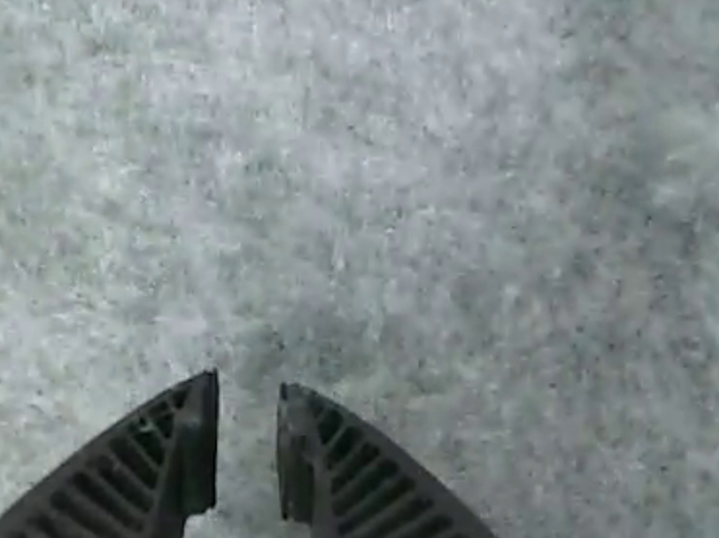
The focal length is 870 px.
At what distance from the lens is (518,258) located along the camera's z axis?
0.142m

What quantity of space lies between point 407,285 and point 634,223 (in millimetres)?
38

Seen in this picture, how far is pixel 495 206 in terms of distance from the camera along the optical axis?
143mm

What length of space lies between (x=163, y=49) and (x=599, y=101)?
0.237 ft

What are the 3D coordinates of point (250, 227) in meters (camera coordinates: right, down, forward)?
(-0.017, -0.007, 0.140)

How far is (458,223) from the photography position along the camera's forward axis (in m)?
0.142

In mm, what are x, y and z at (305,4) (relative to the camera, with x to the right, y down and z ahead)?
(-9, -44, 145)

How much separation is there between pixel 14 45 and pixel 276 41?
1.68 inches

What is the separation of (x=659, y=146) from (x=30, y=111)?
0.336 feet

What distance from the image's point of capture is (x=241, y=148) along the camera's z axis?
142mm

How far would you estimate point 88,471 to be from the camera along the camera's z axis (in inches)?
4.08

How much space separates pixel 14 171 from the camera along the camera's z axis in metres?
0.138

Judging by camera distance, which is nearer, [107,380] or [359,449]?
[359,449]

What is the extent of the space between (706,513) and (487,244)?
2.16 inches

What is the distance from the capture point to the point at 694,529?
142 millimetres

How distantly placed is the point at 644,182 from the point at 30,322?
0.331 ft

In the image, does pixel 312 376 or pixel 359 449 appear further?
pixel 312 376

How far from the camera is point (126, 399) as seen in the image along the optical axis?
13.5 centimetres

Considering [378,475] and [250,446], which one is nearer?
[378,475]

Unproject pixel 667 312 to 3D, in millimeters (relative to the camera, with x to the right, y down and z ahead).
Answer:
(49, 7, 143)

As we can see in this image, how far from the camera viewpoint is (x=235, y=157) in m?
0.141
